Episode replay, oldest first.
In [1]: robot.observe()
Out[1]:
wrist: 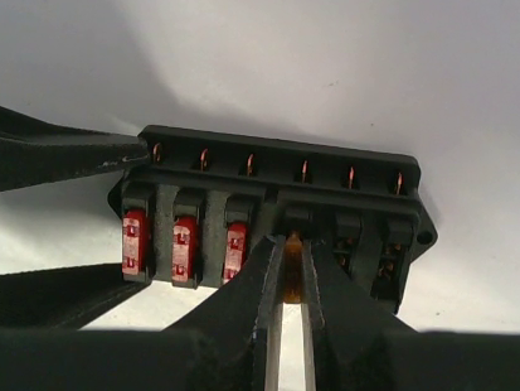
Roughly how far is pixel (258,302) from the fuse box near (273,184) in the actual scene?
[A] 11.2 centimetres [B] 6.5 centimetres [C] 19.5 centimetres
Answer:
[B] 6.5 centimetres
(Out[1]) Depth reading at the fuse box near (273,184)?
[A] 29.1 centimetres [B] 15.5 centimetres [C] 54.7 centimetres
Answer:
[B] 15.5 centimetres
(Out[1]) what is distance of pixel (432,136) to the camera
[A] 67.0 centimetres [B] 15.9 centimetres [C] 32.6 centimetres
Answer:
[B] 15.9 centimetres
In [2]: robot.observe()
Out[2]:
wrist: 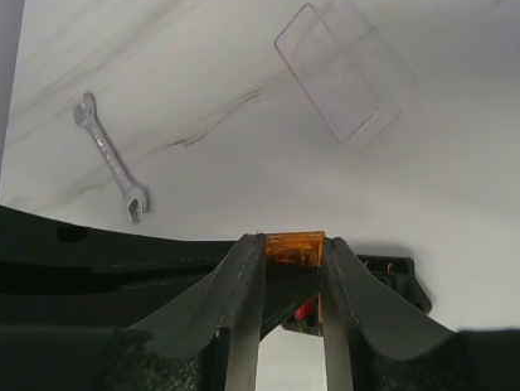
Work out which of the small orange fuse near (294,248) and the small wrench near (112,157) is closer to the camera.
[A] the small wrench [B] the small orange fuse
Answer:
[B] the small orange fuse
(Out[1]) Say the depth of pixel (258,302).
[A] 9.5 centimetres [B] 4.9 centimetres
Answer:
[A] 9.5 centimetres
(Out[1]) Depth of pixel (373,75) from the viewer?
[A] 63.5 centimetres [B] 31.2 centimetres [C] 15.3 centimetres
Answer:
[C] 15.3 centimetres
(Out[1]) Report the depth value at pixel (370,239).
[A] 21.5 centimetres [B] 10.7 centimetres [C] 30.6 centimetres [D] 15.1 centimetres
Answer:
[D] 15.1 centimetres
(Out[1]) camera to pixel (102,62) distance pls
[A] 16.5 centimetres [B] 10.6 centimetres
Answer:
[A] 16.5 centimetres
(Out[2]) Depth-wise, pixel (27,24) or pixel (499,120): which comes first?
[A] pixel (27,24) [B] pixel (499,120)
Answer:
[B] pixel (499,120)
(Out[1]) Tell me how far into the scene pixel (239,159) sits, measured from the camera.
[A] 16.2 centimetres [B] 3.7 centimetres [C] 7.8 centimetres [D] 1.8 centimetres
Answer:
[A] 16.2 centimetres
